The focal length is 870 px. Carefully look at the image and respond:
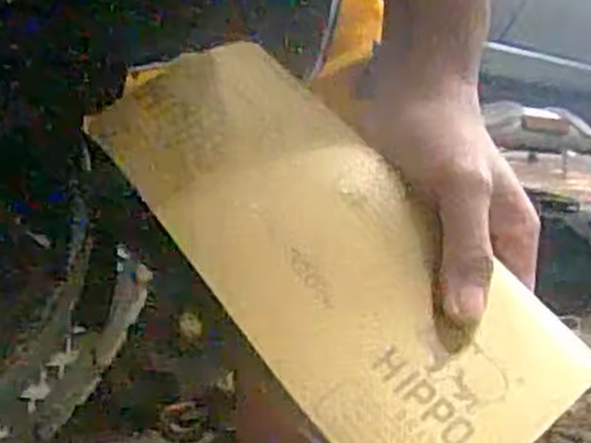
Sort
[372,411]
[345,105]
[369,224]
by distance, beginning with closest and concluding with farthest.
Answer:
1. [372,411]
2. [369,224]
3. [345,105]

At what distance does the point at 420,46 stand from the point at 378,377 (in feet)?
0.556

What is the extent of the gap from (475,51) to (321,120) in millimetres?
82

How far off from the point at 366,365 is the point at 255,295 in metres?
0.056

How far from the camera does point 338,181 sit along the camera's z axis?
405 mm

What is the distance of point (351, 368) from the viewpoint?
36.3 centimetres

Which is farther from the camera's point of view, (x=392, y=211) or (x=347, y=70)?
(x=347, y=70)

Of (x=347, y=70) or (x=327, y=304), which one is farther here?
(x=347, y=70)

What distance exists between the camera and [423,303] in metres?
0.388

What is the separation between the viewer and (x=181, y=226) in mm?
363

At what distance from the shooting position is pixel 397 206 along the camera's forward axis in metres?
0.408

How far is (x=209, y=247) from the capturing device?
0.362 m

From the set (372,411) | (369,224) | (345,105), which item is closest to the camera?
(372,411)

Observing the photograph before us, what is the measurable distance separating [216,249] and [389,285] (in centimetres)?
8.1

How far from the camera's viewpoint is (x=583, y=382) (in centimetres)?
38.1

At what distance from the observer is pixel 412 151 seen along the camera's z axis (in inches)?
16.60

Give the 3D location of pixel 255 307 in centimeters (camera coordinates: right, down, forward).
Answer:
(-1.6, 3.6, 35.9)

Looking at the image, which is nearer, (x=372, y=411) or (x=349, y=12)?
(x=372, y=411)

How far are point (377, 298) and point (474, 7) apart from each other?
15.2cm

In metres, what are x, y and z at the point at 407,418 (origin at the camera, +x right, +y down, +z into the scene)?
(0.047, 0.081, 0.357)

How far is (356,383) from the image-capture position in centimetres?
36.0

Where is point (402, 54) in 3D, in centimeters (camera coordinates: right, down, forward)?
(5.4, -8.3, 44.2)

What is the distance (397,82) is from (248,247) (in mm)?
129
